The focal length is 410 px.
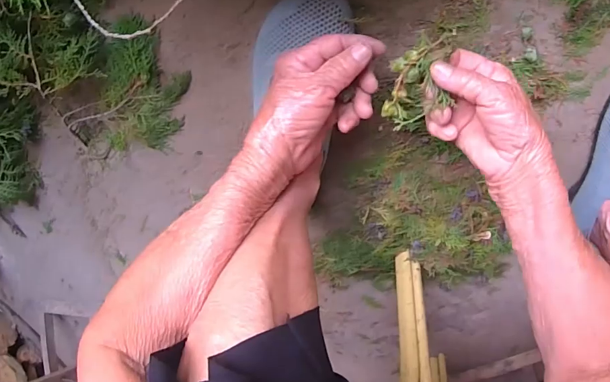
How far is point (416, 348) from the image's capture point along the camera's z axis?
0.430 m

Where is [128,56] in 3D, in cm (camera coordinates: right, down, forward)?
(-20.0, -13.7, 41.0)

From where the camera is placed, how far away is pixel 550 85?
383 millimetres

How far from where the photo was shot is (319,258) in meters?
0.558

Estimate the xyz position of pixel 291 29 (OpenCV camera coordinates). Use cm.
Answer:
(-1.5, -14.6, 35.8)

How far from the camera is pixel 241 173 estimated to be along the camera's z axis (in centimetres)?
29.1

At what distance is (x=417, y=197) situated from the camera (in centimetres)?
46.6

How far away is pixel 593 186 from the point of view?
1.356ft

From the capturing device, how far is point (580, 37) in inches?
13.66

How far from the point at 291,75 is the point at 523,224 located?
0.701 feet

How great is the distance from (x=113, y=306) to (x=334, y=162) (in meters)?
0.295

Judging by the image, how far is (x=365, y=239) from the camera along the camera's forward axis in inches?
20.56

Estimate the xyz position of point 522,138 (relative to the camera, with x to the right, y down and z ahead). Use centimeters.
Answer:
(15.7, -3.4, 27.0)

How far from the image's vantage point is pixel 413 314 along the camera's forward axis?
0.463 metres
